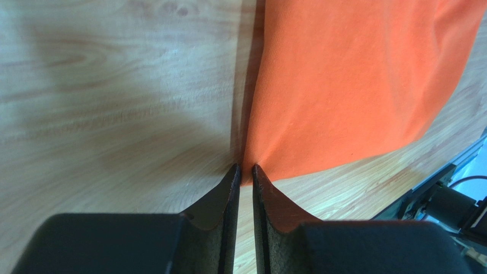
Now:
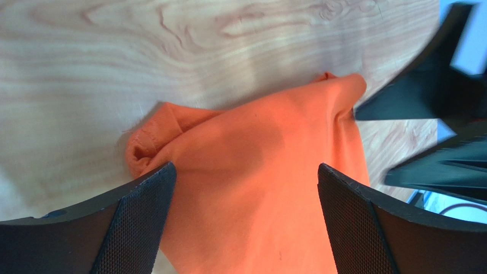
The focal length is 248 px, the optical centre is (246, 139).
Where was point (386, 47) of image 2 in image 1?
out of view
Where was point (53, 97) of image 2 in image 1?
out of view
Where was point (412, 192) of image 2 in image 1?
[447, 161]
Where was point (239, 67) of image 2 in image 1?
out of view
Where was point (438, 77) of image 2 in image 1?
out of view
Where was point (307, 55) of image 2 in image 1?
out of view
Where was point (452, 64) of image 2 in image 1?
out of view
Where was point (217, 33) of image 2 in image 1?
out of view
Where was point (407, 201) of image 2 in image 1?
[440, 167]
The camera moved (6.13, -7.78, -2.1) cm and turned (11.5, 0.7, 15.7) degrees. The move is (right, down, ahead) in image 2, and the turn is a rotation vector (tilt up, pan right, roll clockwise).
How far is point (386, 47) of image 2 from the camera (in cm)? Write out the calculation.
Match in image 1: out of view, so can't triangulate
Depth ≈ 35.7 cm
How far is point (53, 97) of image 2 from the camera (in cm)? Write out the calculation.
Match in image 1: out of view, so can't triangulate
Depth ≈ 12.0 cm
